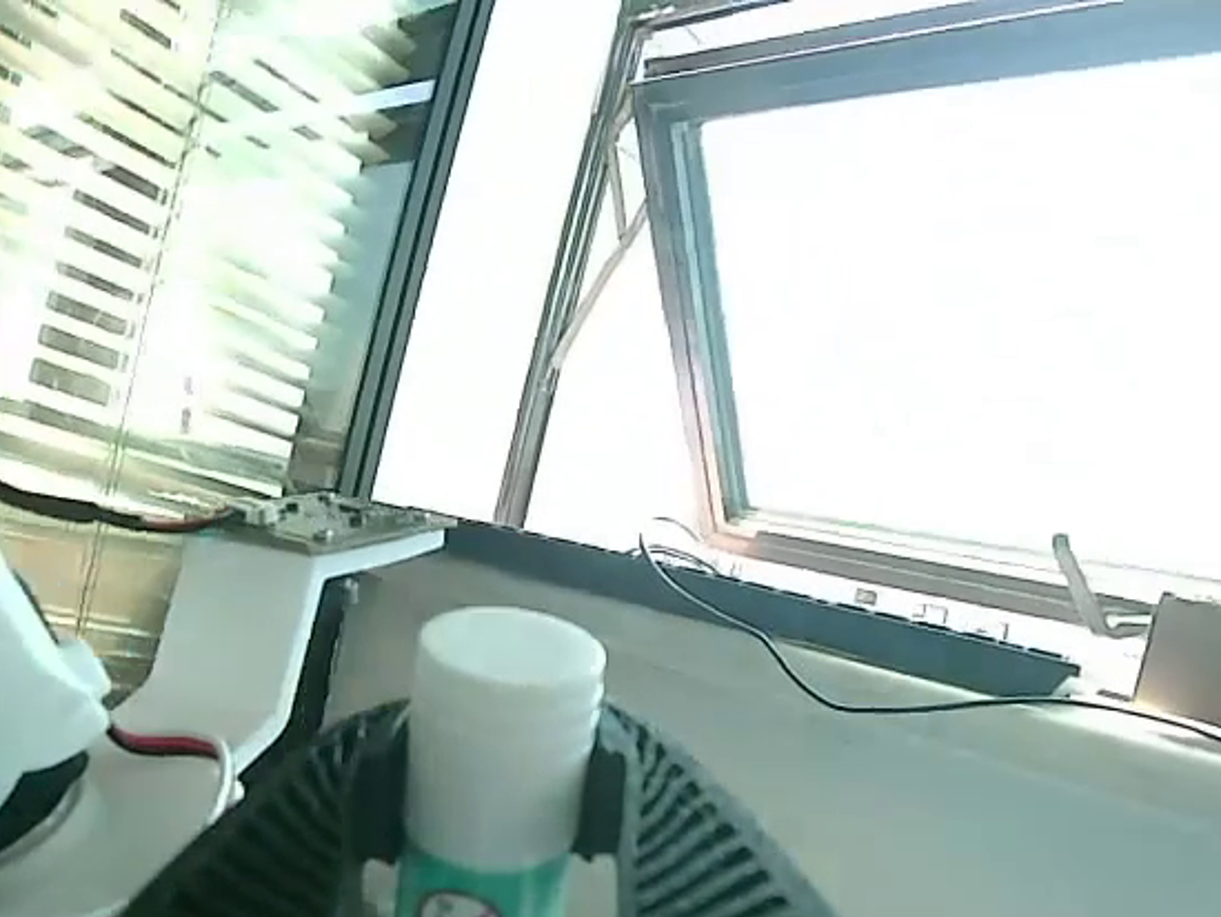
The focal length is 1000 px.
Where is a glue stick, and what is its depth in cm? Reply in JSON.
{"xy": [507, 689], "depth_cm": 10.8}
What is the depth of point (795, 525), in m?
1.025
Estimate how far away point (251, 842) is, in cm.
9.7
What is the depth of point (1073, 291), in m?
0.764
